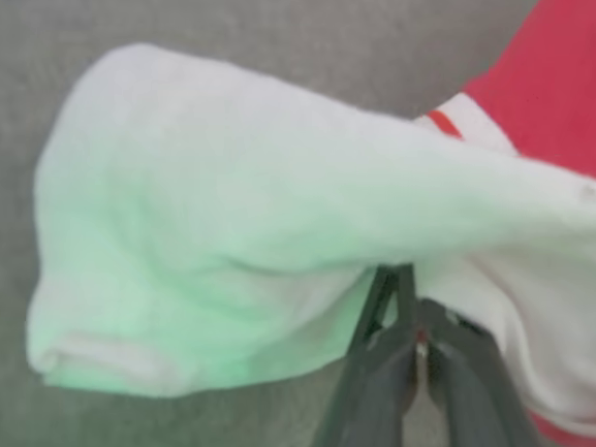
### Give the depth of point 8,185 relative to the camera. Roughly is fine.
around 0.14 m

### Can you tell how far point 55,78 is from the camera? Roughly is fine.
around 0.16 m

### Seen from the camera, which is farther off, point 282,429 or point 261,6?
point 261,6

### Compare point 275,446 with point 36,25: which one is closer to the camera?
point 275,446

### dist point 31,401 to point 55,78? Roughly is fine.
around 0.09 m

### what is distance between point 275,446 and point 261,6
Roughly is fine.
around 0.14 m

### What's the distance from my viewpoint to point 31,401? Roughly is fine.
around 0.13 m

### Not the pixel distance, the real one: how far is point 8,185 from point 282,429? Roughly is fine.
around 0.09 m

